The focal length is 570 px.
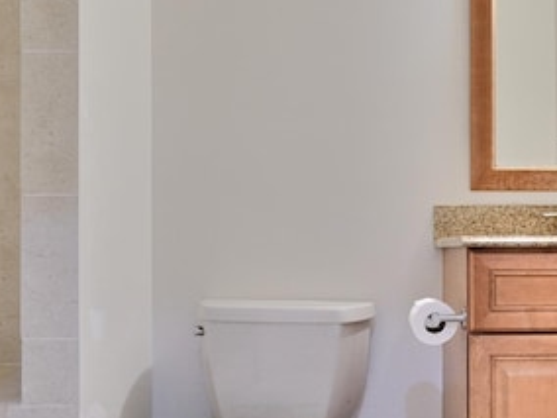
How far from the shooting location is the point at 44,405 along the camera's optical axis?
52.9 inches

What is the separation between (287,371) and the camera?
143 centimetres

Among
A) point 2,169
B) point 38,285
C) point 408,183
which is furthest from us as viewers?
point 2,169

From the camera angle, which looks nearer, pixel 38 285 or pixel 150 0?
pixel 38 285

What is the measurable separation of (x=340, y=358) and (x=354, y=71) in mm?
831

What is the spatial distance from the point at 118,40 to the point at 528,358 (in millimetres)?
1265

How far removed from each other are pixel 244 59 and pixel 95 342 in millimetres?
882

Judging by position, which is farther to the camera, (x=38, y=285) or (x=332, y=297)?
(x=332, y=297)

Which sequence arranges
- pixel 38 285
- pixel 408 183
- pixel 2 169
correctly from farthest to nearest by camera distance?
pixel 2 169
pixel 408 183
pixel 38 285

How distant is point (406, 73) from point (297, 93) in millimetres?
328

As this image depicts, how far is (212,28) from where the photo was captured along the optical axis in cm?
179

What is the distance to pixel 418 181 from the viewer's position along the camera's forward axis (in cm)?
163

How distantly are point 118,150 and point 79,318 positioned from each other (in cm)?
45

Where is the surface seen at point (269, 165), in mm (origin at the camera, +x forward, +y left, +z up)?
(1723, 11, 123)

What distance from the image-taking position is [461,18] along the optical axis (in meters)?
1.64

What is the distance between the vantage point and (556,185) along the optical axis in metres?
1.54

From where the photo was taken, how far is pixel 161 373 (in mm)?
1744

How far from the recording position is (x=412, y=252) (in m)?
1.62

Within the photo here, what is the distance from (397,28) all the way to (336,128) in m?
0.35

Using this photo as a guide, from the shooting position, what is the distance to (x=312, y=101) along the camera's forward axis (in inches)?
67.4

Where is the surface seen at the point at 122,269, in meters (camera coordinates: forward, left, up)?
(1.58, 0.38, -0.16)

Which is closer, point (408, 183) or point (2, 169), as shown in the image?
point (408, 183)

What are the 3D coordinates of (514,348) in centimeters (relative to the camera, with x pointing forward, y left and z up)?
(104, -47, -28)
